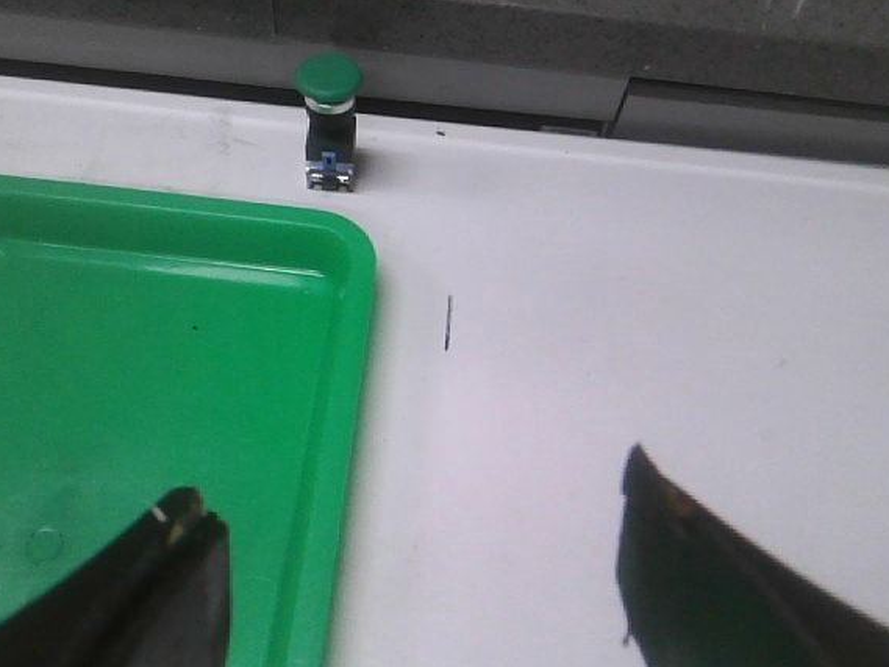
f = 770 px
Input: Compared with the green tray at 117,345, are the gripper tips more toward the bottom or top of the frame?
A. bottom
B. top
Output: A
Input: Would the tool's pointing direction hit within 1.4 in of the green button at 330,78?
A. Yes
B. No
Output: B
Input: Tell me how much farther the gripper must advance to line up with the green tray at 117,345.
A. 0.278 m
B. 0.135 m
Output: A
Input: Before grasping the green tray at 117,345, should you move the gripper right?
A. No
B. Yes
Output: A
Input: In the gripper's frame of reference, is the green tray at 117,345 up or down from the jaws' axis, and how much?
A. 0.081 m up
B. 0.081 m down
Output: B
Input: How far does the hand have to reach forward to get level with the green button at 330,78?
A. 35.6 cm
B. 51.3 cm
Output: A
